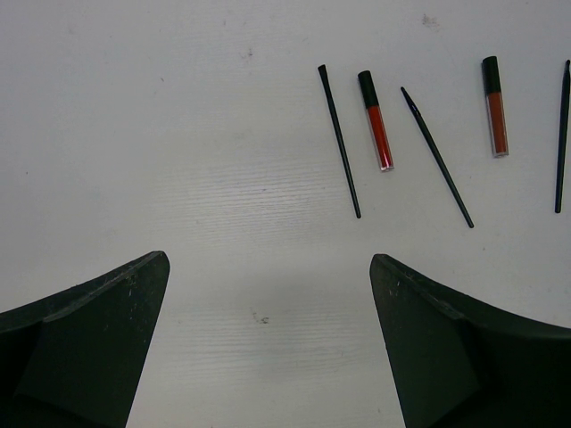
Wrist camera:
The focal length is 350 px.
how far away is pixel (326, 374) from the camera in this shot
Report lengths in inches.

Approximately 13.4 inches

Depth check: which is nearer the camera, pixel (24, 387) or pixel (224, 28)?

Pixel (24, 387)

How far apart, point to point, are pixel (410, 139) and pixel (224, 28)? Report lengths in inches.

Approximately 8.9 inches

